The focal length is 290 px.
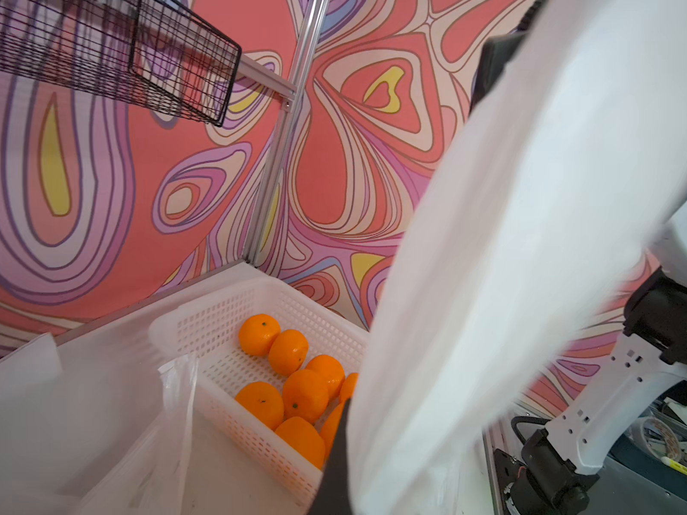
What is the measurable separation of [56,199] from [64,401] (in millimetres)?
250

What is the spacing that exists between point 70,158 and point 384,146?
0.570 meters

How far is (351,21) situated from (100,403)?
822 millimetres

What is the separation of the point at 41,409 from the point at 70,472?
0.310ft

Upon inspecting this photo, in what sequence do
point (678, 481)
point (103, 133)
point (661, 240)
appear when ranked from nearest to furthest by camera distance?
point (661, 240) → point (103, 133) → point (678, 481)

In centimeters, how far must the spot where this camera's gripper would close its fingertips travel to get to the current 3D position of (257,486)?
37.8

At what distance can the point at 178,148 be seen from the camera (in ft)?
1.788

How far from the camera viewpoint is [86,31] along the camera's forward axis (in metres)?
0.357

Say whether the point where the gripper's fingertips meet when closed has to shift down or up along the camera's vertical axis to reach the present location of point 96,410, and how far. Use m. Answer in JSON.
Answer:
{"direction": "down", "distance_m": 0.137}

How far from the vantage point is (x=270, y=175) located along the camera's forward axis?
2.667 ft

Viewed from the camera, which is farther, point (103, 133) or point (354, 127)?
point (354, 127)

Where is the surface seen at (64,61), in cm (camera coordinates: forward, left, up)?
(35.1, 32.5, 21.5)

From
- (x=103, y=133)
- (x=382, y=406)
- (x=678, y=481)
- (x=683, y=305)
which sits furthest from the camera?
(x=678, y=481)

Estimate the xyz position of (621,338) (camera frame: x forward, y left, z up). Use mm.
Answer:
(371, -375, -103)

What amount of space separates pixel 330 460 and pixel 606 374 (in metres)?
0.486

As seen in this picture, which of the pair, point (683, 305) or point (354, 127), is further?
point (354, 127)

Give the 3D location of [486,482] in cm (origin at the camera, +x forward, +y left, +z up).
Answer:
(49.9, -25.3, -37.0)

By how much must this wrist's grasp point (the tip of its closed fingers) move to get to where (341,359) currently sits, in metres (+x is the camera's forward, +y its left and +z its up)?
(0.459, 0.007, -0.134)

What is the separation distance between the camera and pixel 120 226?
50.7 centimetres

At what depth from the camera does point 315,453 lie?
370 millimetres

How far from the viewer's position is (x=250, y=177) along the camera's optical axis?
2.502 ft

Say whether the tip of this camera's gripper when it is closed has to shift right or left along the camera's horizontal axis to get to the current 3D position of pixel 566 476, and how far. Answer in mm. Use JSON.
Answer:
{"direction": "right", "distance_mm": 311}

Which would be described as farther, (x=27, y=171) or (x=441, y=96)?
(x=441, y=96)

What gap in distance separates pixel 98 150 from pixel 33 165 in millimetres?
76

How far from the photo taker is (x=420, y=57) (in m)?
0.631

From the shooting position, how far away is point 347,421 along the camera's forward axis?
0.261 ft

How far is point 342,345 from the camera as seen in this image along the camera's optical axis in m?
0.556
